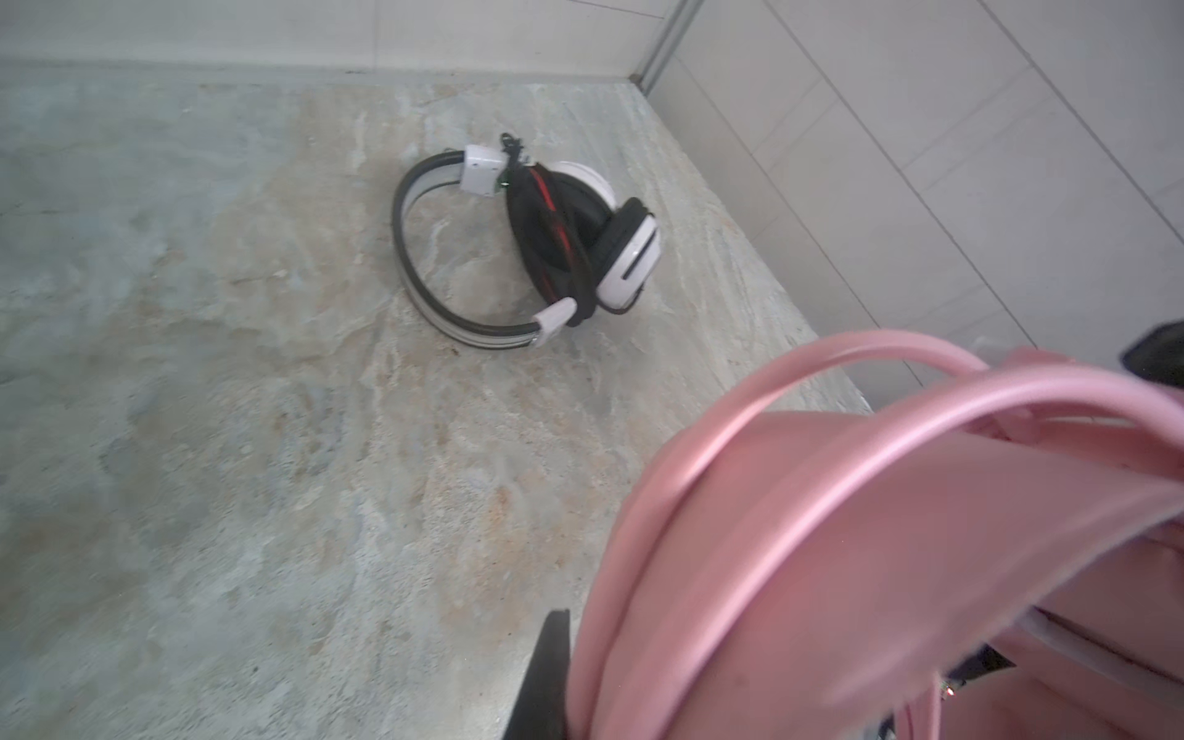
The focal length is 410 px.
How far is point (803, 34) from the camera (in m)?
0.558
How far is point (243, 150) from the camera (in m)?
0.320
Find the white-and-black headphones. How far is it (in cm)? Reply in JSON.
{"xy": [589, 245], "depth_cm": 35.4}
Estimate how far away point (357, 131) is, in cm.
37.8
